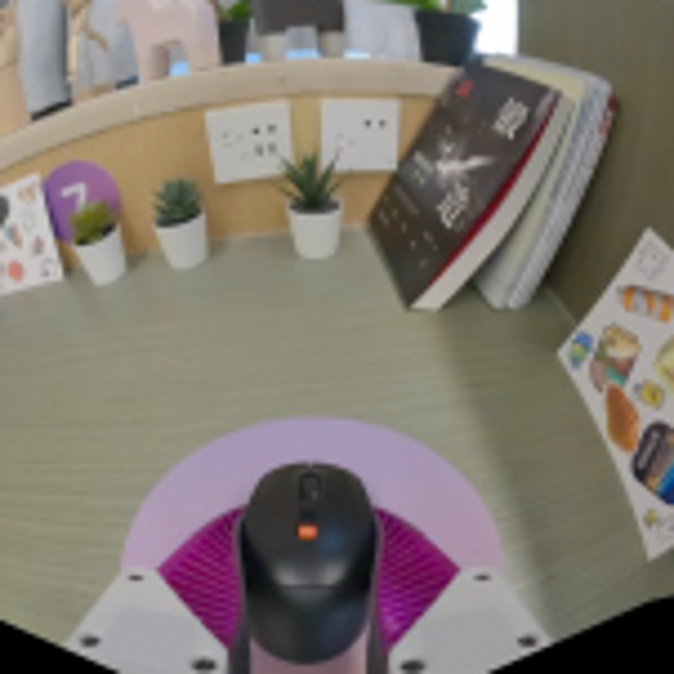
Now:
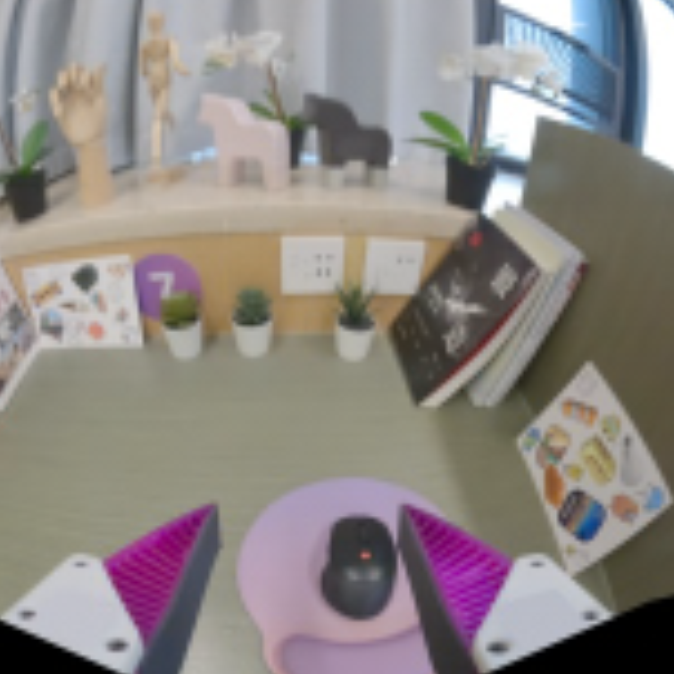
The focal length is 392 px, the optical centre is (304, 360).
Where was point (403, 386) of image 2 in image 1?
[389, 285]
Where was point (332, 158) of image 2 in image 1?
[269, 26]
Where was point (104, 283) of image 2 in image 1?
[17, 212]
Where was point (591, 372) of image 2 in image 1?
[655, 243]
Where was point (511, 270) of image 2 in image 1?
[518, 104]
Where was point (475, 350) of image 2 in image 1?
[484, 216]
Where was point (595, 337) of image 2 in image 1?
[650, 195]
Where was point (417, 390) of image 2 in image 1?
[408, 289]
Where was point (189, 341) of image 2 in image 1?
[108, 260]
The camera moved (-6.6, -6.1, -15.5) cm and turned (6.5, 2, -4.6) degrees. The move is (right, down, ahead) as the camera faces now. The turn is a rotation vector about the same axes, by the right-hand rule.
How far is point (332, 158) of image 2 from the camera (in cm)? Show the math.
In image 1: (269, 26)
Lens distortion: too large to triangulate
Depth ≈ 53.7 cm
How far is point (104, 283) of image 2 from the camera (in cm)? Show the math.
In image 1: (17, 212)
Lens distortion: too large to triangulate
Depth ≈ 53.8 cm
